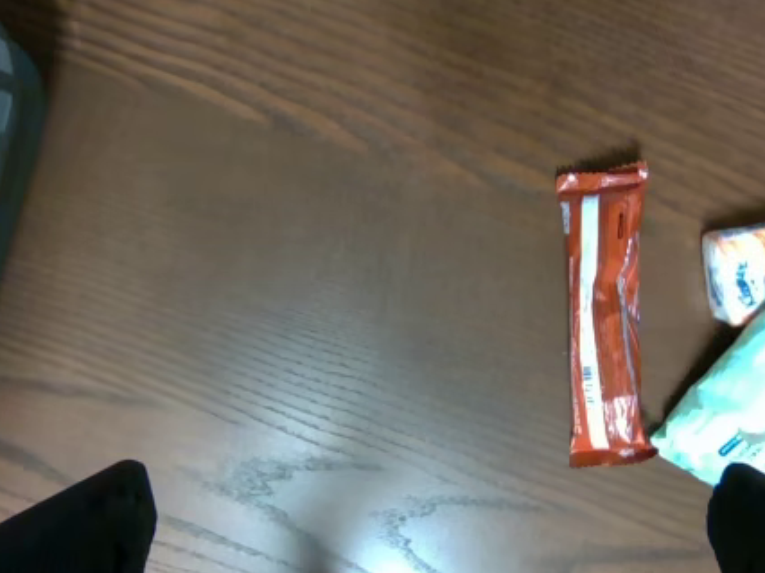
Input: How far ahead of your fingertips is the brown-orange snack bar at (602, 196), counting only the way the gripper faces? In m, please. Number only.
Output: 0.255
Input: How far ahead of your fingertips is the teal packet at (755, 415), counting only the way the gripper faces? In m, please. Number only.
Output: 0.191
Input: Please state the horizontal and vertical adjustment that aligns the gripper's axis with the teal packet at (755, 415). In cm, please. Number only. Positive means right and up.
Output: [18.4, -13.5]
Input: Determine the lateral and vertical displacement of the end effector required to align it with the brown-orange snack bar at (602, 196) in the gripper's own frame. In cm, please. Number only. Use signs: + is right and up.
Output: [10.0, -2.8]
